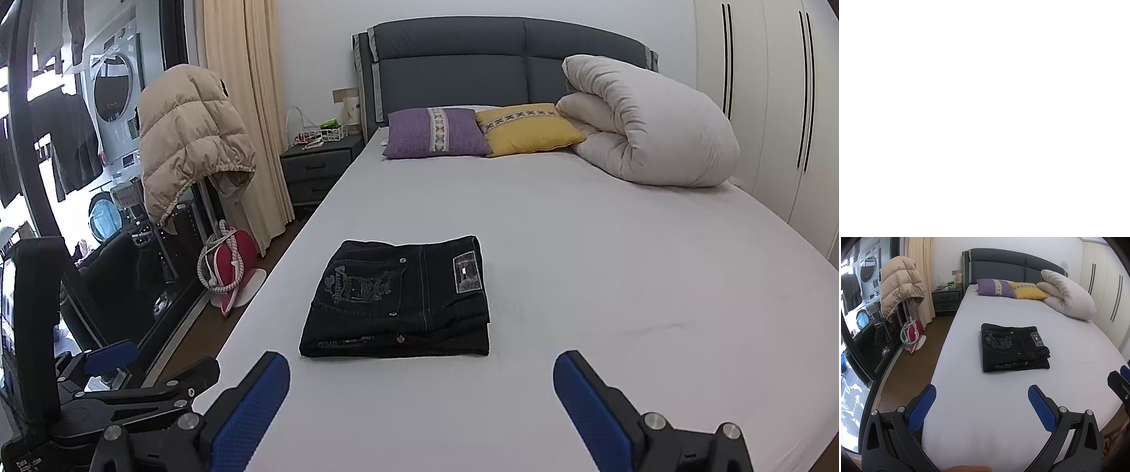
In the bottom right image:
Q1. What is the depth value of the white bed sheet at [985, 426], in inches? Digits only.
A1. 7.3

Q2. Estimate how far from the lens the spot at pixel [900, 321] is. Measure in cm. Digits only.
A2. 126.8

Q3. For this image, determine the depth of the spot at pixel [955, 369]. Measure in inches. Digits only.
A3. 11.3

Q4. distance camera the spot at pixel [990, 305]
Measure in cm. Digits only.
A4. 71.0

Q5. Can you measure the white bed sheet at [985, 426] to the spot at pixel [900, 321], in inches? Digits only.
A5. 69.0

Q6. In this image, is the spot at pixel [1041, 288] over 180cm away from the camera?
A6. no

